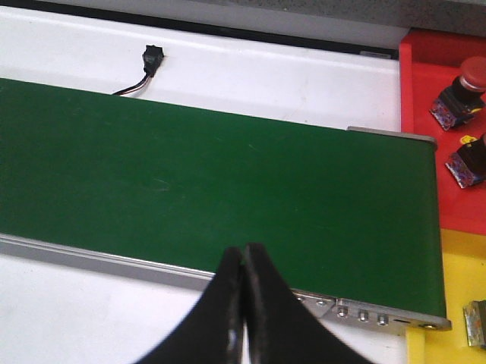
Prompt: Suppose the red cap near (473, 67) gets flicked horizontally so it leaves the picture as soon as possible. Does it go left or right?
Options: left | right
Response: right

Prompt: Turning the picture 90 degrees clockwise into portrait, which half would hold the red cap near (473, 67), the top or bottom?
Options: top | bottom
Response: bottom

